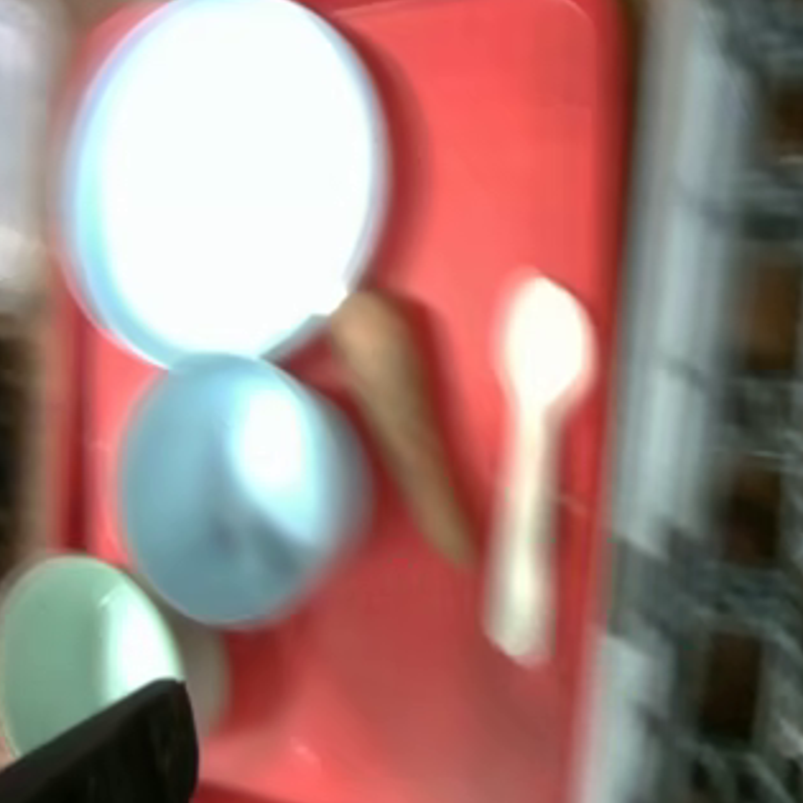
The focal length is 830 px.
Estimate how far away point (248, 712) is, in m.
0.408
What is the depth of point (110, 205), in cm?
43.5
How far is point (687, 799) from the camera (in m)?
0.326
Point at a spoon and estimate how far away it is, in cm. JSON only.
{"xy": [549, 355], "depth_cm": 34.4}
